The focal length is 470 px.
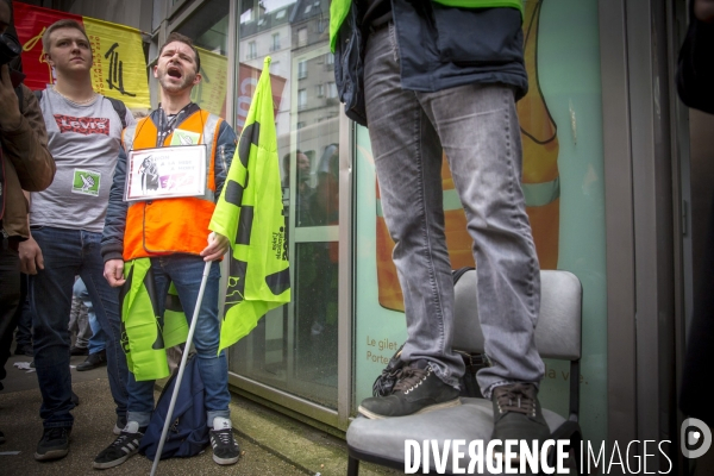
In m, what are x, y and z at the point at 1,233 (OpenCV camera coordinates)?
(-1.28, -0.01, 1.70)

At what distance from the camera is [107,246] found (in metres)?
2.18

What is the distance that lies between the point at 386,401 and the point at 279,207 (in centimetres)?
123

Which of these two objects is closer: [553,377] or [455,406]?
[455,406]

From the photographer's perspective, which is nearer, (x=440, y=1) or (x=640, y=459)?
(x=440, y=1)

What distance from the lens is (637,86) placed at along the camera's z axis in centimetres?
142

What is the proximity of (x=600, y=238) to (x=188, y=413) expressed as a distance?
1.86 m

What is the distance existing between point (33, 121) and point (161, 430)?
1425 millimetres

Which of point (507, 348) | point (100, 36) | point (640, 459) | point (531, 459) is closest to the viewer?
point (531, 459)

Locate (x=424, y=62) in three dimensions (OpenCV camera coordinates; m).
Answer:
(0.15, -0.40, 1.07)

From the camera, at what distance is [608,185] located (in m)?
1.46

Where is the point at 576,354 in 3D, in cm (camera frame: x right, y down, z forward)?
(59, 31, 128)

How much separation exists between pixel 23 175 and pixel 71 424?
4.01 feet

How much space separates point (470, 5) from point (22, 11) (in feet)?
16.1

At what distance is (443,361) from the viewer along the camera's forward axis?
3.78 feet

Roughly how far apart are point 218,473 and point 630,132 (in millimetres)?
1941

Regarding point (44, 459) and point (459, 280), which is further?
point (44, 459)

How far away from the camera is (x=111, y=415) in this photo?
271 cm

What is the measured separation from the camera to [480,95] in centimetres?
103

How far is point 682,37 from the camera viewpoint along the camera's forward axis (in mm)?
1418

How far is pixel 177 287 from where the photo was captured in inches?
84.8

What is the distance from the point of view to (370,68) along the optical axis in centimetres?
124

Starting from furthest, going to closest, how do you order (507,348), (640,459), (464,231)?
(464,231) → (640,459) → (507,348)
